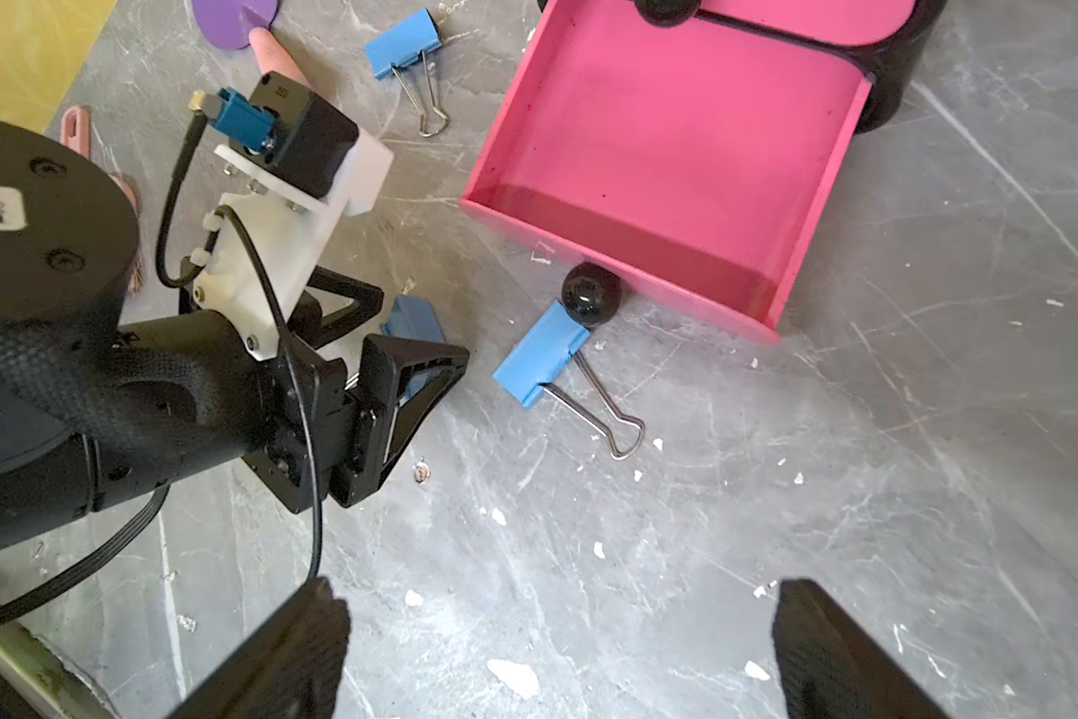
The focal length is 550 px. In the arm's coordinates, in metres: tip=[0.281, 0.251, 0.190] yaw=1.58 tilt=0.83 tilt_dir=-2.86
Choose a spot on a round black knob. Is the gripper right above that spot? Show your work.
Round black knob: pixel (590, 292)
Going straight down, the gripper lands at: (663, 537)
Gap right in the picture ≈ -0.025 m
Gap up in the picture ≈ 0.105 m
Picture right, in the arm's axes = (cos(yaw), sin(yaw)) = (cos(1.58), sin(1.58)) = (-0.009, 1.000)
Picture up, in the arm's axes = (-sin(yaw), cos(yaw)) = (-1.000, -0.009)
Move = gap right × picture right + gap up × picture up = -0.025 × (-0.009, 1.000) + 0.105 × (-1.000, -0.009) = (-0.105, -0.026) m
New position = tip + move = (0.281, 0.251) + (-0.105, -0.026) = (0.176, 0.225) m
Length of the move = √((-0.105)² + (-0.026)²) = 0.108 m
Lined up (within 0.02 m)? 0.108 ≥ 0.02, so no
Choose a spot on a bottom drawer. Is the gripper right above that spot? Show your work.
Bottom drawer: pixel (661, 156)
Going straight down, the gripper lands at: (663, 537)
Gap right in the picture ≈ 0.011 m
Gap up in the picture ≈ 0.183 m
Picture right, in the arm's axes = (cos(yaw), sin(yaw)) = (cos(1.58), sin(1.58)) = (-0.009, 1.000)
Picture up, in the arm's axes = (-sin(yaw), cos(yaw)) = (-1.000, -0.009)
Move = gap right × picture right + gap up × picture up = 0.011 × (-0.009, 1.000) + 0.183 × (-1.000, -0.009) = (-0.183, 0.009) m
New position = tip + move = (0.281, 0.251) + (-0.183, 0.009) = (0.098, 0.260) m
Length of the move = √((-0.183)² + 0.009²) = 0.183 m
Lined up (within 0.02 m)? 0.183 ≥ 0.02, so no
